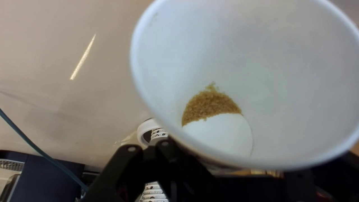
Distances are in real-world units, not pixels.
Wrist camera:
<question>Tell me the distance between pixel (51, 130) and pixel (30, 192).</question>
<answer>0.455 meters.</answer>
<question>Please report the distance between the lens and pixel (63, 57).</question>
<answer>0.369 meters.</answer>
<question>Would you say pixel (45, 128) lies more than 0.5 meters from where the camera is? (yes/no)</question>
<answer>Yes.</answer>
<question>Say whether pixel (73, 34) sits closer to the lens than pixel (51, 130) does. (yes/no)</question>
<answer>Yes.</answer>
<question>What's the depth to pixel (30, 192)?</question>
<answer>0.918 meters.</answer>
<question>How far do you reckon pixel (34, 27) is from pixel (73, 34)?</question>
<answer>0.056 meters.</answer>
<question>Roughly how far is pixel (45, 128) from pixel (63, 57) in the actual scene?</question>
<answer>0.417 meters.</answer>
